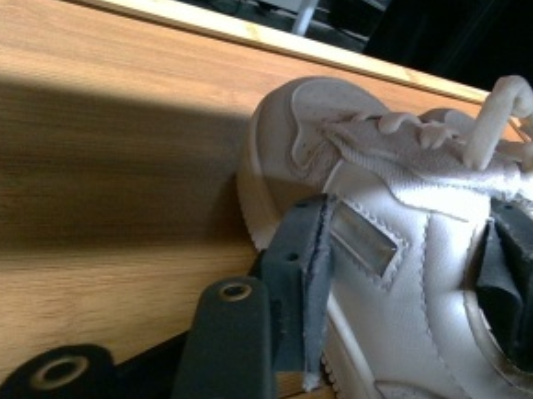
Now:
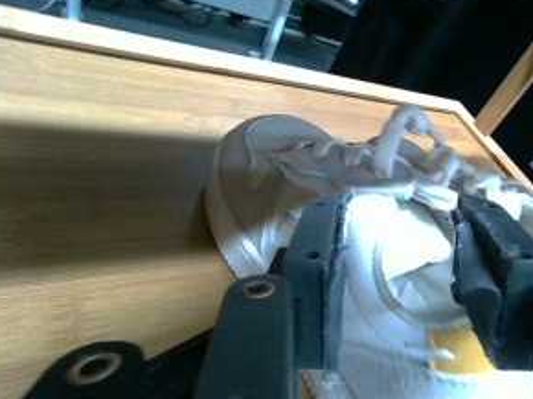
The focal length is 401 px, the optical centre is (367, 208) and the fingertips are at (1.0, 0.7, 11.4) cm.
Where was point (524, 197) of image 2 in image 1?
out of view
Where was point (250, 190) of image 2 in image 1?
[296, 168]
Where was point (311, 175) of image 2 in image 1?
[376, 156]
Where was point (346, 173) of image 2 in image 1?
[423, 158]
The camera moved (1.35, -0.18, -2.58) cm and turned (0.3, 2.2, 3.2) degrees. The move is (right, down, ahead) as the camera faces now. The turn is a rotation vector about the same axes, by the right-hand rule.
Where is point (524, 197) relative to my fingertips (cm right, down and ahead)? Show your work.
Match in image 1: out of view, so can't triangulate
Depth by eye ≈ 17.0 cm
Right of the camera = (x - centre x) × depth / focal length = (524 - 367) × 17.0 / 401 = 6.7 cm
Down from the camera = (y - centre y) × depth / focal length = (197 - 208) × 17.0 / 401 = -0.5 cm
From the fingertips = (right, down, depth) - fingertips = (6.7, -0.5, 17.0) - (1.0, 0.7, 11.4) = (5.7, -1.2, 5.6) cm
Between the fingers? no
